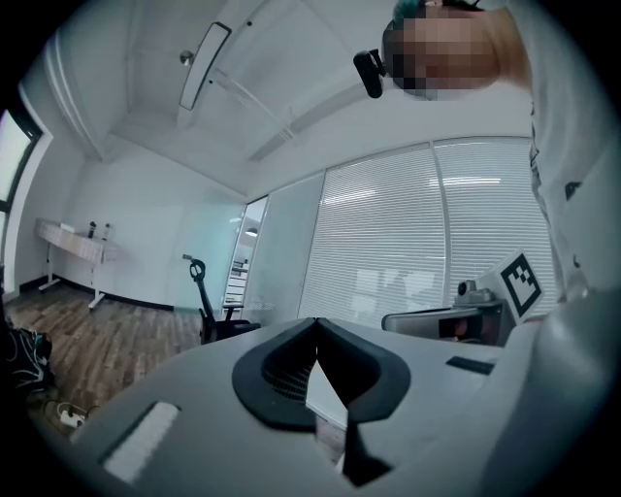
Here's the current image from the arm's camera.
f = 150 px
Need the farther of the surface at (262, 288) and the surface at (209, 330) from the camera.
the surface at (262, 288)
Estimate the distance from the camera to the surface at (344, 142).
5.0 feet
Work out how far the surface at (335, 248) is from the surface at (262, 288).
3.7 feet
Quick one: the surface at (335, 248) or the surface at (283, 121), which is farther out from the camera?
the surface at (283, 121)
